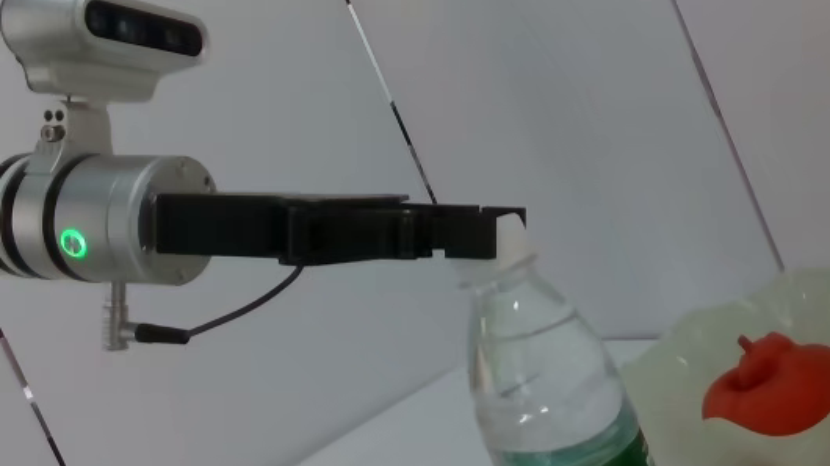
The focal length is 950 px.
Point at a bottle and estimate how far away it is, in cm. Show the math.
Position in the image: (561, 433)
Endpoints: (480, 423), (615, 369)
Apparent span = sqrt((615 - 480)^2 + (423 - 369)^2) = 145 px
Physical span ≈ 6.2 cm
Distance = focal length * physical span / apparent span = 950 * 6.2 / 145 = 40.6 cm
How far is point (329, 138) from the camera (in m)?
0.961
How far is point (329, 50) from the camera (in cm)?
96.7
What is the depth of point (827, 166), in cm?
60.7
